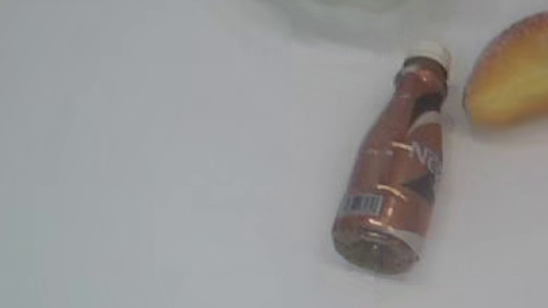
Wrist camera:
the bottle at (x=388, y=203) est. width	5 cm
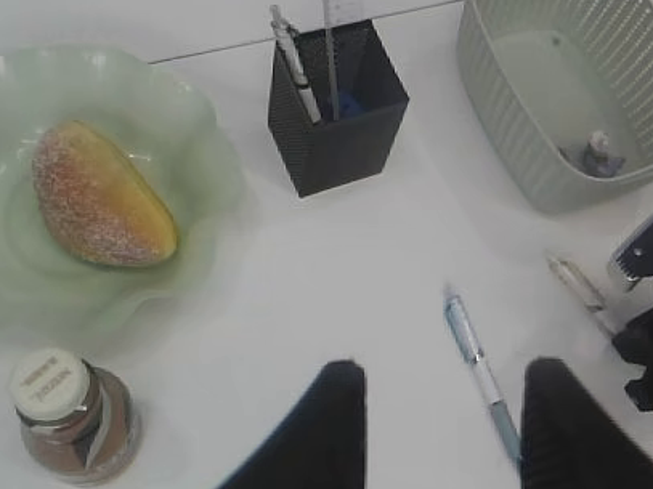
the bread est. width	7 cm
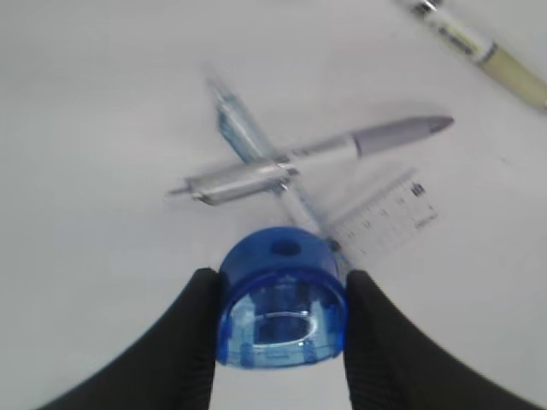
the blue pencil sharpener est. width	3 cm
